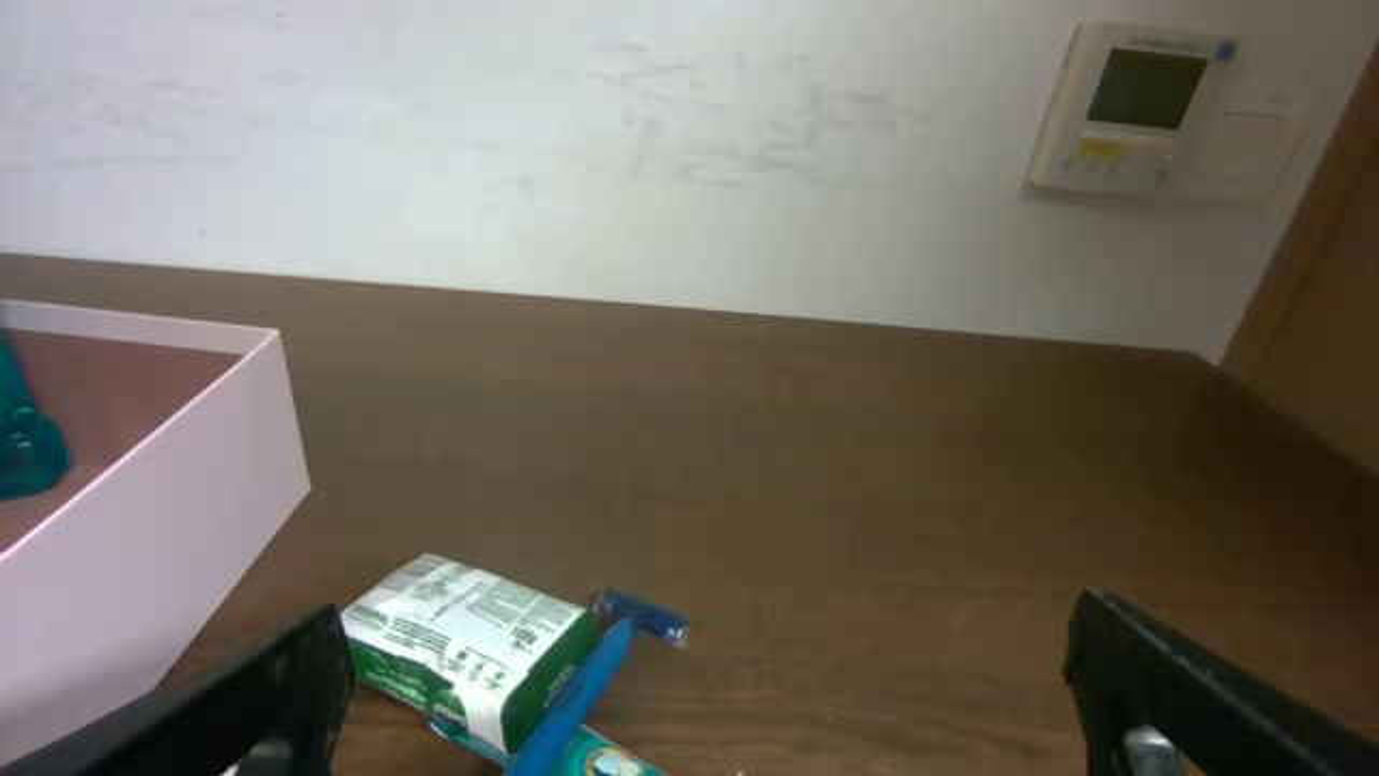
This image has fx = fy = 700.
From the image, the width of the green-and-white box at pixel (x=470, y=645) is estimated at 5.3 centimeters.
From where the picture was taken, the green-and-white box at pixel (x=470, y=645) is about 24.8 centimeters away.
